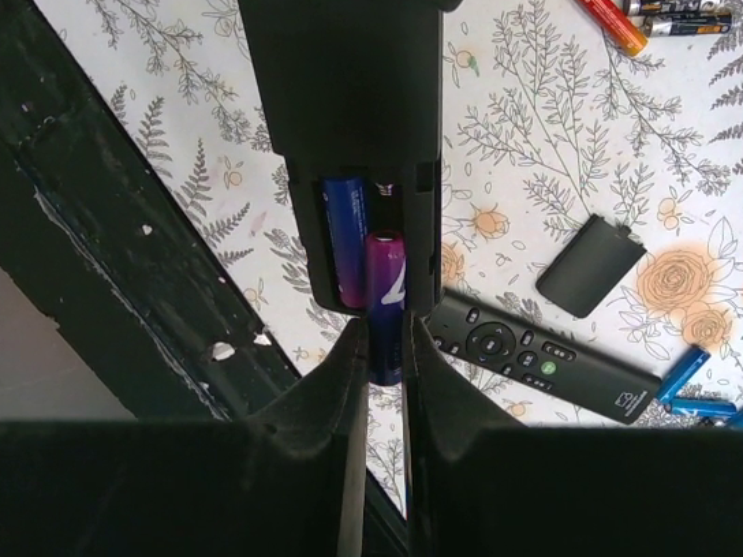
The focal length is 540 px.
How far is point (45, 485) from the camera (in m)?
0.032
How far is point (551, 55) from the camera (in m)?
0.270
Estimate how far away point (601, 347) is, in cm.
33.7
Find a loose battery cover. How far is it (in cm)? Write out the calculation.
Pixel: (590, 266)
Edges: (557, 305), (625, 225)
Size in pixels = √((625 − 557)² + (305 − 225)²) = 105 px
True size ≈ 6.0 cm
Depth = focal length × true size / size in pixels = 540 × 6.0 / 105 = 30.9 cm
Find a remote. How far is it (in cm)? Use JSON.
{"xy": [351, 89], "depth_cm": 10.7}
